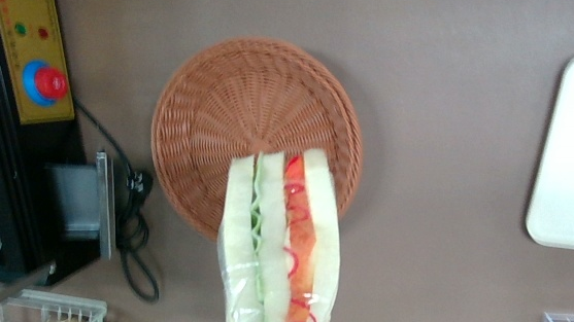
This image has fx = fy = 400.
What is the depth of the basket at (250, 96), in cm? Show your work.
Real size ≈ 28.5 cm
Edges: (152, 153), (355, 114)
Apparent size = √((355 - 152)² + (153 - 114)²) = 207 px
Depth = focal length × real size / apparent size = 400 × 28.5 / 207 = 55.1 cm
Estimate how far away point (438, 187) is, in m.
0.58
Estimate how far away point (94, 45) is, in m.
0.57
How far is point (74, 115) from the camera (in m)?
0.59
